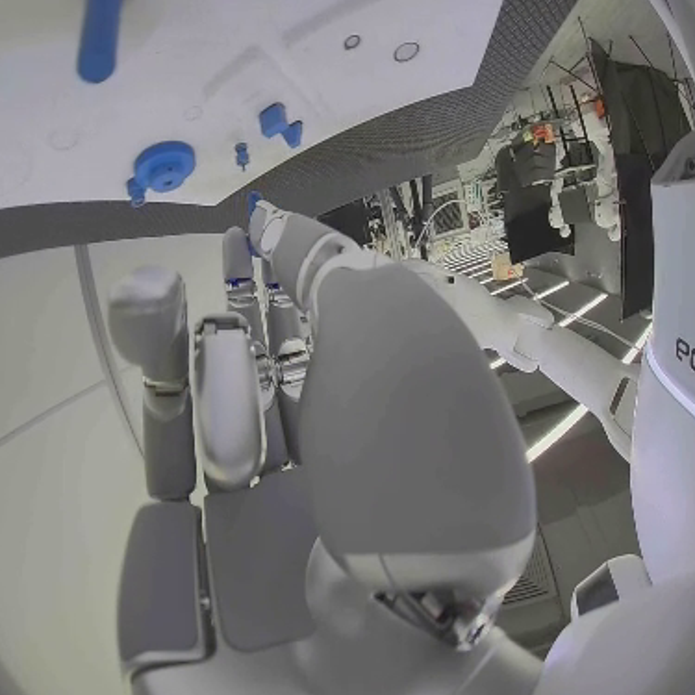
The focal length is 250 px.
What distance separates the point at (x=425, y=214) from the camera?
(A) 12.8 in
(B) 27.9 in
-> B
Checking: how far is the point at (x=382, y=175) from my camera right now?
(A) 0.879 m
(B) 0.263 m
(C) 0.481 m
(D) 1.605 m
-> C
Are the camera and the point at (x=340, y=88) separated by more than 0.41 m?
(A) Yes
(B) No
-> B
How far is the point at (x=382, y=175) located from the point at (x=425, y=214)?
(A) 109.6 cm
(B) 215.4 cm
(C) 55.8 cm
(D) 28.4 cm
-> D
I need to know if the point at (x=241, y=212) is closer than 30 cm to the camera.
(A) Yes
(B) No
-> B
